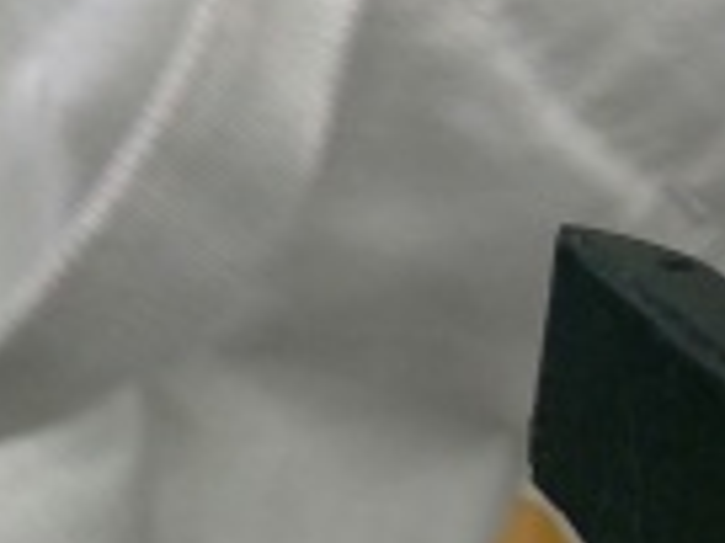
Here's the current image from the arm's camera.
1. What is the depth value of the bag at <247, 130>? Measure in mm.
142
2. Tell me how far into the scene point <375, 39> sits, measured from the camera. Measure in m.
0.157
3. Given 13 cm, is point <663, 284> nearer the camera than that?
yes
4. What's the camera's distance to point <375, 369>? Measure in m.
0.184
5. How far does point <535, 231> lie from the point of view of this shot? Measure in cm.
17.0
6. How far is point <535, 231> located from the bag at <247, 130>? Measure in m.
0.048
